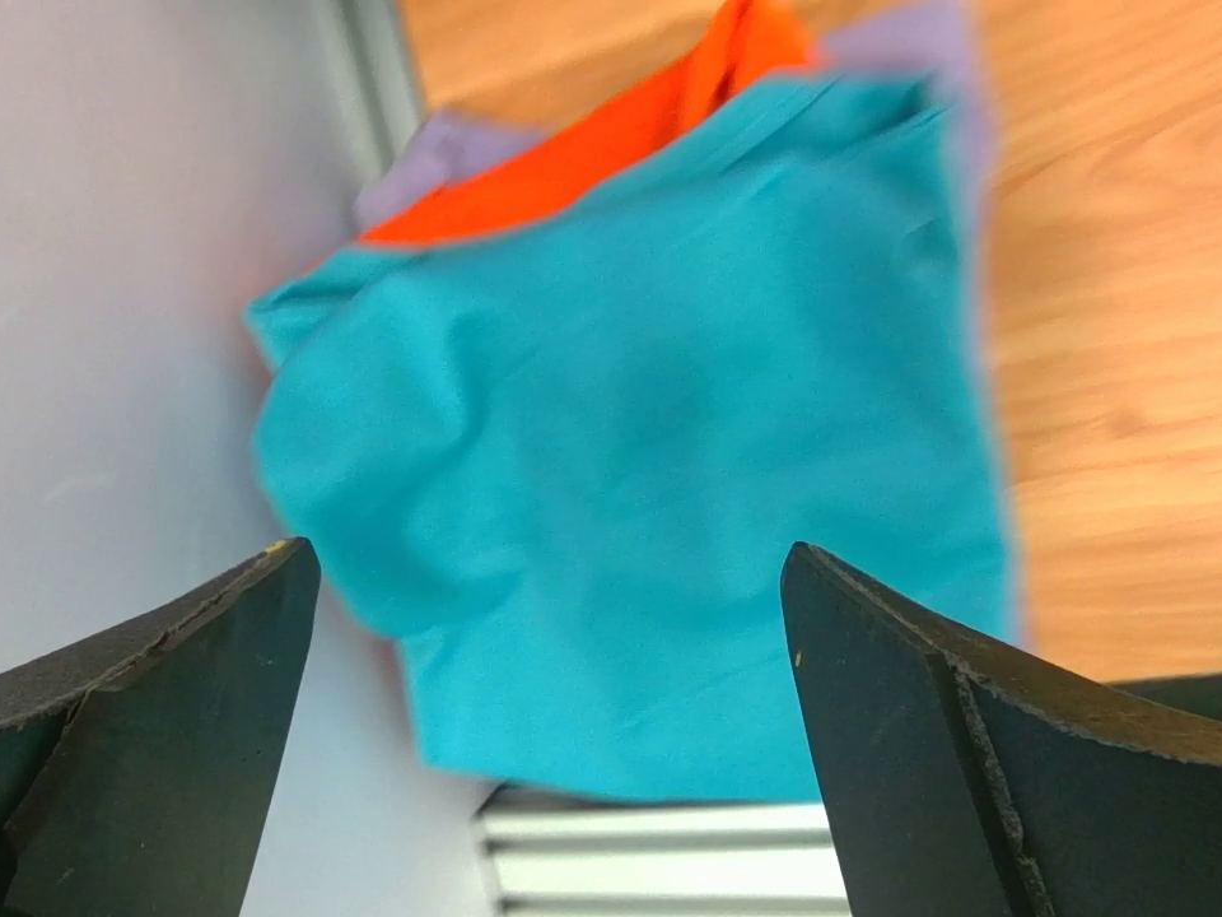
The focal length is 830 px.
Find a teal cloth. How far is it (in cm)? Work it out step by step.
Position in the image: (642, 390)
Opposite edges: (279, 509), (986, 412)
Apparent size = √((986 - 279)² + (509 - 412)²) = 714 px
Physical size ≈ 22.7 cm
Distance from the camera = focal length · physical size / apparent size = 830 · 22.7 / 714 = 26.4 cm
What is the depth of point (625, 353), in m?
0.27
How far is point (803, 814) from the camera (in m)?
0.33
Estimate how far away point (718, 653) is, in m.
0.29
